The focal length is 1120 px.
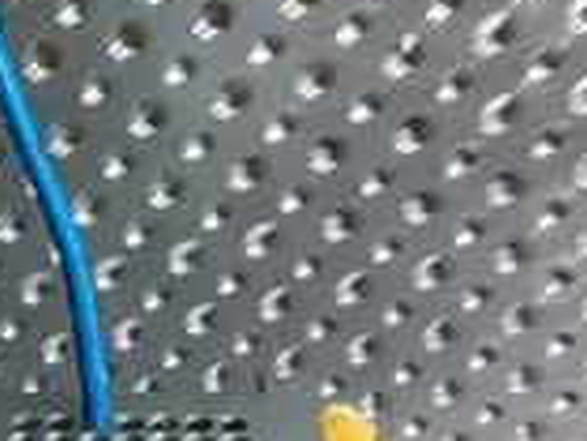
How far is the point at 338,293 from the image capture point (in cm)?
30.0

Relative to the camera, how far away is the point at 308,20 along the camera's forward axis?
0.261 meters

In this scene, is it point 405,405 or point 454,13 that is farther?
point 405,405

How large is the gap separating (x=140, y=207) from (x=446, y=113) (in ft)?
0.252

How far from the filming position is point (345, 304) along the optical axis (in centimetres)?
30.2

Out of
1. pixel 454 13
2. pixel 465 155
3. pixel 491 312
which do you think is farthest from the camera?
pixel 491 312

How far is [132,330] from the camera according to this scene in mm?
302

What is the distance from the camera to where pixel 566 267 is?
0.303 m

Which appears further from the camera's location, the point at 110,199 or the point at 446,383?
the point at 446,383

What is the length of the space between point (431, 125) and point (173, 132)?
0.062 meters

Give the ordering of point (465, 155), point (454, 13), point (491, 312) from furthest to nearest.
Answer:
point (491, 312), point (465, 155), point (454, 13)

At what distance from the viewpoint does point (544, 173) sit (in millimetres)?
288

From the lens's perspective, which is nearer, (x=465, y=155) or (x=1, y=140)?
(x=1, y=140)

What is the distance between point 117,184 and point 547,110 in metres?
0.103

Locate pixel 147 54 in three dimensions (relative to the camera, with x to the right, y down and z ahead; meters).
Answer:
(-0.034, -0.039, 0.260)

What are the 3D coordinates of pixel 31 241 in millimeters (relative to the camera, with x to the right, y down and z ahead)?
(-66, 5, 281)

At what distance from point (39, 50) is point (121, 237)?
0.172ft

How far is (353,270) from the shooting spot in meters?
0.296

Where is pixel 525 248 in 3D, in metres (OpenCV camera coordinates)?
(0.058, 0.007, 0.302)

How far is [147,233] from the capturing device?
0.288m

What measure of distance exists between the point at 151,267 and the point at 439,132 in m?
0.078

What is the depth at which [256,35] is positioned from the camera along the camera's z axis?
26.1 centimetres

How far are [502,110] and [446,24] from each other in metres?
0.030
